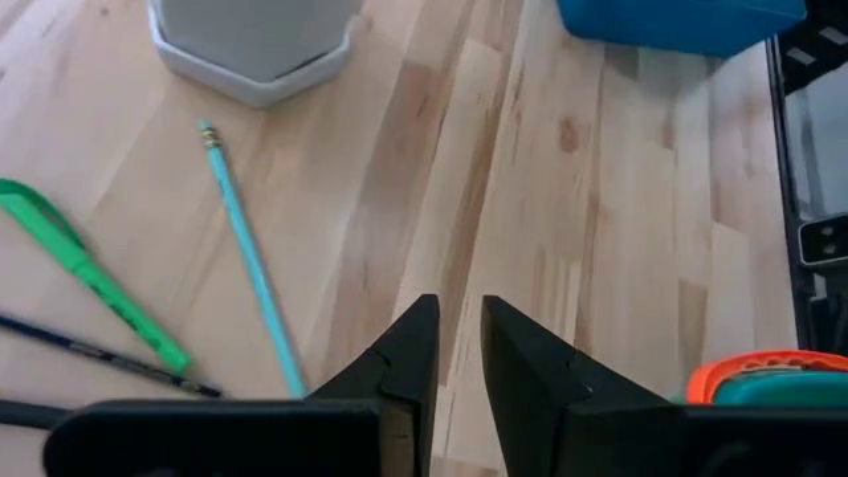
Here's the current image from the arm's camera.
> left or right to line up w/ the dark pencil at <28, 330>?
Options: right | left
left
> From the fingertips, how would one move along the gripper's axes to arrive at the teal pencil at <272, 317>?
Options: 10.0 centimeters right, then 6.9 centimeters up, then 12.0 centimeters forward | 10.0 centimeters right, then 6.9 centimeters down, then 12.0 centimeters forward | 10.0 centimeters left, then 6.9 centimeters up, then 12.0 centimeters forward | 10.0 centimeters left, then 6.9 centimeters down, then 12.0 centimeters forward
10.0 centimeters left, then 6.9 centimeters down, then 12.0 centimeters forward
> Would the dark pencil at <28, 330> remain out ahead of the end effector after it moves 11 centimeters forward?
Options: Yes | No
No
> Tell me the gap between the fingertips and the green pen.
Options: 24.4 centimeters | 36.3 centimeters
24.4 centimeters
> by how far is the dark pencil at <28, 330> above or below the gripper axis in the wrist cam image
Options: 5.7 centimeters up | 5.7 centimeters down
5.7 centimeters down
